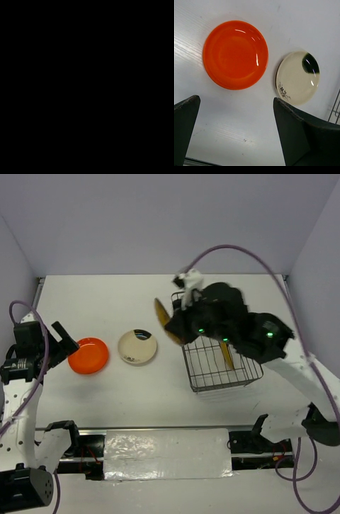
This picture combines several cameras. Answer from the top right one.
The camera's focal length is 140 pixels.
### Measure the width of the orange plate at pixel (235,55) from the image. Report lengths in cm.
About 15 centimeters

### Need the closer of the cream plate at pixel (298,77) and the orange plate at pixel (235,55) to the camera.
The orange plate

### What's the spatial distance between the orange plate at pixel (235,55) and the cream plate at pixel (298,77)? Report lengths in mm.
About 199 millimeters

